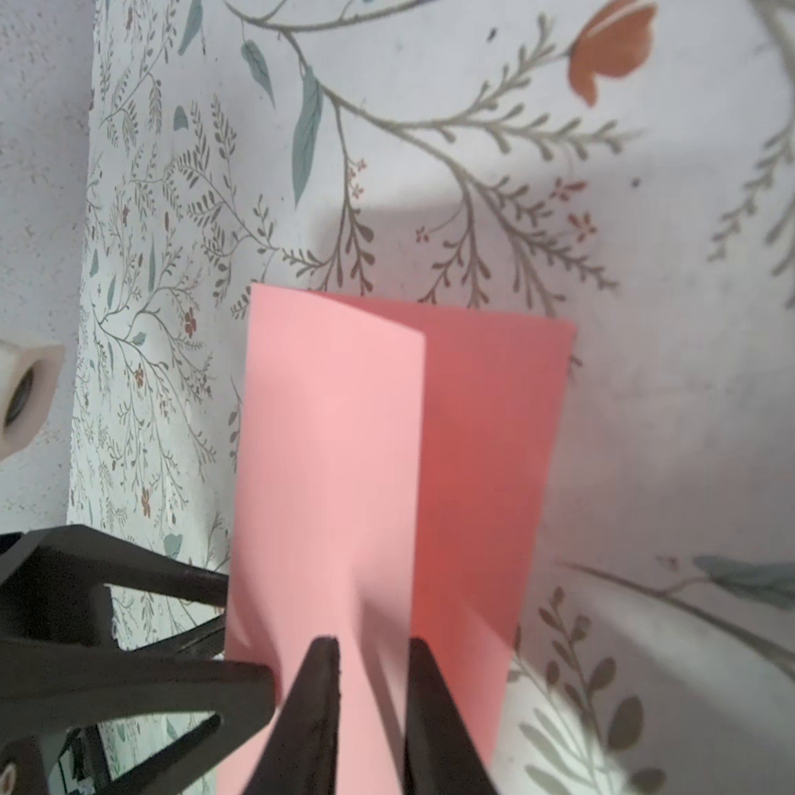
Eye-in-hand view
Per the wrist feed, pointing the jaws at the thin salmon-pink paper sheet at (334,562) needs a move up.
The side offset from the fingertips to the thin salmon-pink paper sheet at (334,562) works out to 0.6 cm left.
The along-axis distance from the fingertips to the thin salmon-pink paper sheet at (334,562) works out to 1.2 cm.
